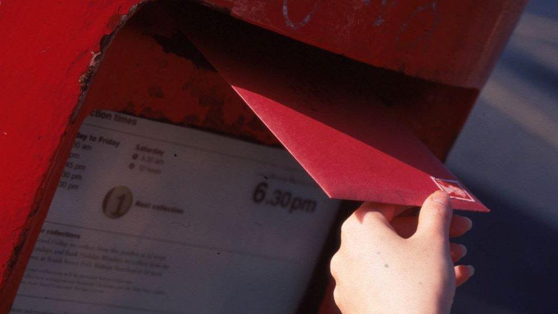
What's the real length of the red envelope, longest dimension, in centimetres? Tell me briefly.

Somewhere around 20 centimetres.

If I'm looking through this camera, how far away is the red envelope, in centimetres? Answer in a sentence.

Its depth is about 58 centimetres.

